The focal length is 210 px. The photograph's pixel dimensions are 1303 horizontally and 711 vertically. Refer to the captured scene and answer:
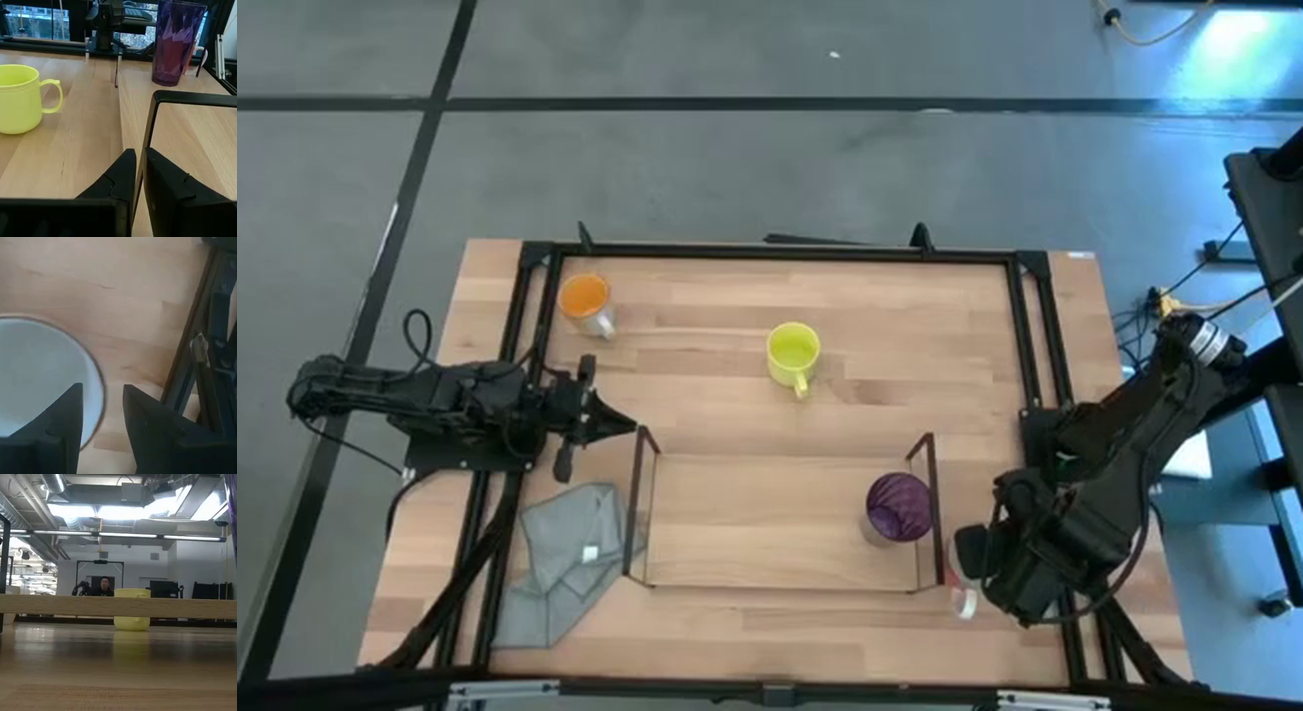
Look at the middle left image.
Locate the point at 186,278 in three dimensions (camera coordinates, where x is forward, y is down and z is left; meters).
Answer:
(0.227, -0.078, -0.067)

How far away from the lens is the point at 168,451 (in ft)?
0.224

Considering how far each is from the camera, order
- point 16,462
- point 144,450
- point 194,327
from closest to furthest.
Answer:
point 16,462
point 144,450
point 194,327

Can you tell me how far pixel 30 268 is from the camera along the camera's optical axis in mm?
187

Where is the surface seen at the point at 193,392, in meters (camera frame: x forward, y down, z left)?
(0.260, 0.042, -0.084)

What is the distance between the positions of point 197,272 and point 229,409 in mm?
138

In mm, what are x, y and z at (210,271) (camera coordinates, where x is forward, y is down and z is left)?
(216, -79, -85)

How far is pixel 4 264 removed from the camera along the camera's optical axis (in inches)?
7.11

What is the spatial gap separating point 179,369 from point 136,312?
0.075 metres

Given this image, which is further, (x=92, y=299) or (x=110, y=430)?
(x=110, y=430)

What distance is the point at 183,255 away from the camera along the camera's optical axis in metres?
0.220

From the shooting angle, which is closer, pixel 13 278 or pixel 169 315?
pixel 13 278

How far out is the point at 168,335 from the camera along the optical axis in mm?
240

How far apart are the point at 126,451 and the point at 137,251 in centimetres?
22.5

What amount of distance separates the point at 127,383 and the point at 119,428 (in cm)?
5.7

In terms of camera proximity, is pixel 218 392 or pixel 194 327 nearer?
pixel 218 392

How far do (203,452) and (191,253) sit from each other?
0.701ft

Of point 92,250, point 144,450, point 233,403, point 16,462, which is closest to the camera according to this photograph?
point 16,462

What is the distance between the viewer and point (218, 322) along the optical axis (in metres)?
0.202

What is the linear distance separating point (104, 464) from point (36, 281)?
227mm

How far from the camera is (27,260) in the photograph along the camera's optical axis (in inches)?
7.26

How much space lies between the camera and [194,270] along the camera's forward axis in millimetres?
226

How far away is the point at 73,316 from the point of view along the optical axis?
20.8cm
